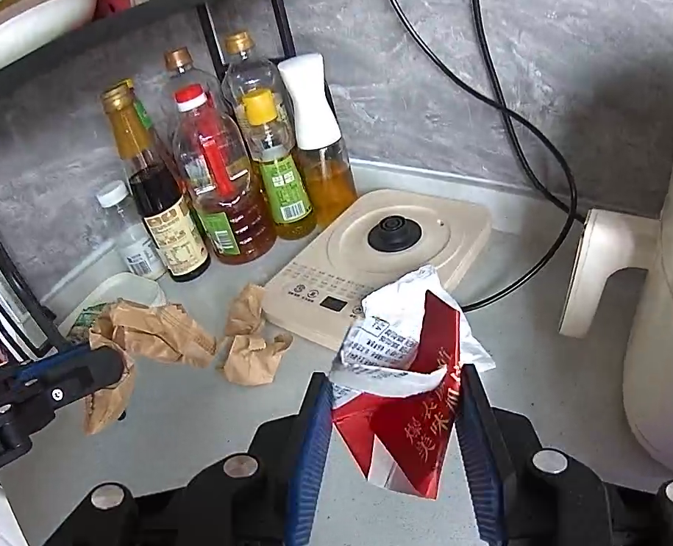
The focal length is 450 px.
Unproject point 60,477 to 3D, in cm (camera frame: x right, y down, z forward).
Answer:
(-27.8, 19.9, 35.3)

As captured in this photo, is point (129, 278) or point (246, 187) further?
point (129, 278)

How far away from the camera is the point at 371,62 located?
463mm

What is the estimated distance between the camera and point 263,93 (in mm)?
456

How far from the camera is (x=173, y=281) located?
1.819 feet

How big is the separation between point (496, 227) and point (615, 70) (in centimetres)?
22.0

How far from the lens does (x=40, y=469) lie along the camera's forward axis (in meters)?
0.36

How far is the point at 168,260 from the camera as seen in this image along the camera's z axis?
1.730 ft

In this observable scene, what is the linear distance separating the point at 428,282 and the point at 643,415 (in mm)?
204

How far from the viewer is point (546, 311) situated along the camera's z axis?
37.4 centimetres

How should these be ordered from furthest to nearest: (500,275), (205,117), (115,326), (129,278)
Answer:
(129,278) → (205,117) → (500,275) → (115,326)

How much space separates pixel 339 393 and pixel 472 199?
0.40 metres

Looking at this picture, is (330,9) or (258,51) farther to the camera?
(258,51)

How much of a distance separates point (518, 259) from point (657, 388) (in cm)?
23.5

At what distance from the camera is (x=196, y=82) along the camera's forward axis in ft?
1.68

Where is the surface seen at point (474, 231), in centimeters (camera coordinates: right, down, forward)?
(14.0, -4.2, 44.3)

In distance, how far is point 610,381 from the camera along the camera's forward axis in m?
0.30

